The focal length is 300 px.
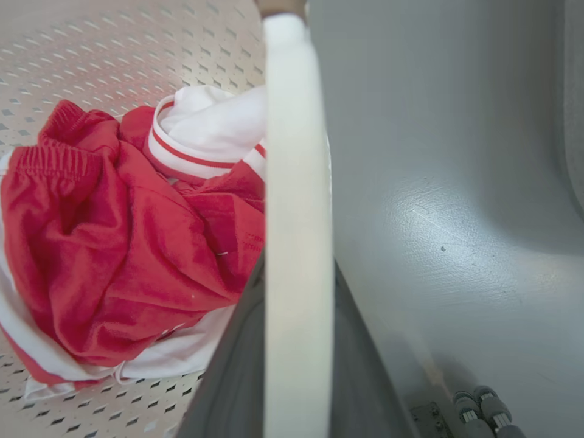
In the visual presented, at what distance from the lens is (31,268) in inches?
6.02

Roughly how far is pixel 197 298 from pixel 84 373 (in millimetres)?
75

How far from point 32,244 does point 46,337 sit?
51 mm

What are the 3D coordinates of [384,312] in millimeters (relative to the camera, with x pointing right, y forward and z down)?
(97, 314, 97)

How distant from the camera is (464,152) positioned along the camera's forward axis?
0.302 meters

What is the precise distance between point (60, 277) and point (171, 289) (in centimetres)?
6.2

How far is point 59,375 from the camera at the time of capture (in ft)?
0.503

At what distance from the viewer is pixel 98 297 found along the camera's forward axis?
0.156 meters

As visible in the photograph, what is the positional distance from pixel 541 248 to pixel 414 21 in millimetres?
270

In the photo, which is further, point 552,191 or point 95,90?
point 552,191

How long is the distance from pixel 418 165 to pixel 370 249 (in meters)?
0.104

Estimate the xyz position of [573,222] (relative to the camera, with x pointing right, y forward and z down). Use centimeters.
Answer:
(25.5, 26.7, 0.4)

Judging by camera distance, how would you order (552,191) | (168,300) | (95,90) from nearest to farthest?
(168,300) → (95,90) → (552,191)

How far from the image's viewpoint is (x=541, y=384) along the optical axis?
0.886ft

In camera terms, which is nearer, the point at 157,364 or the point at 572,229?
the point at 157,364

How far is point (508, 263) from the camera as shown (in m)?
0.284

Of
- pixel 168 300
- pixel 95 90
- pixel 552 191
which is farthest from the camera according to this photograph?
pixel 552 191

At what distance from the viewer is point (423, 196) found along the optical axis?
0.318 metres

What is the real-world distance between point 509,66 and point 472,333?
0.873 feet

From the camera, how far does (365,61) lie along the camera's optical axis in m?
0.325

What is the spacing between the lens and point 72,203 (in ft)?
0.542

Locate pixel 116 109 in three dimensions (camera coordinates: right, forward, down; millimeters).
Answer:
(-132, 219, -83)

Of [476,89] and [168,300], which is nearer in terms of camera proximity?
[168,300]
